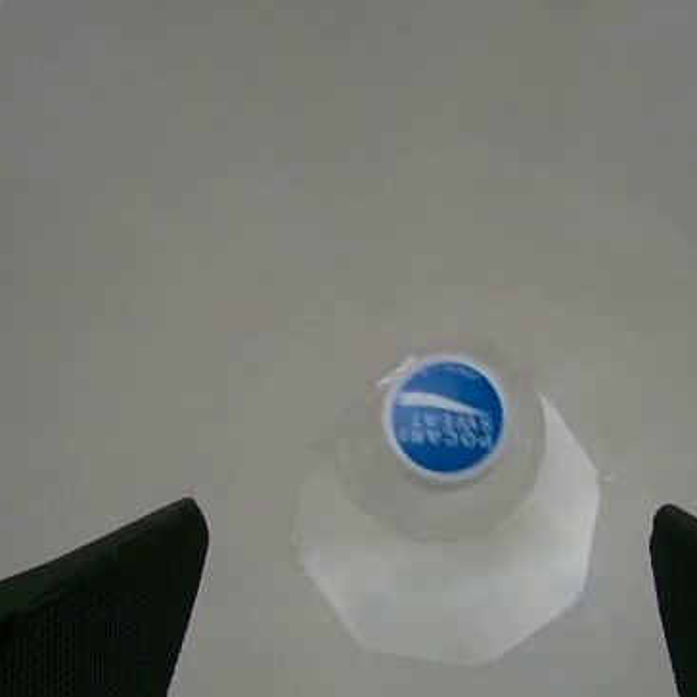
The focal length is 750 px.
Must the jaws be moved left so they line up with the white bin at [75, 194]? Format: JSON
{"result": true}
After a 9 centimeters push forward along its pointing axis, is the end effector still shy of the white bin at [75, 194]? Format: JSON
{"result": false}
